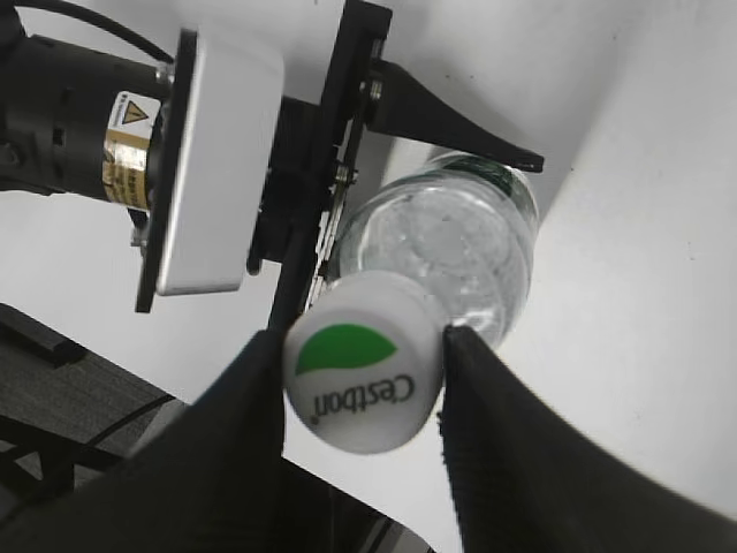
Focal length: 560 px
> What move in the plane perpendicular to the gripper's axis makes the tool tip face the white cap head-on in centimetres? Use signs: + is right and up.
[-0.1, +0.9]
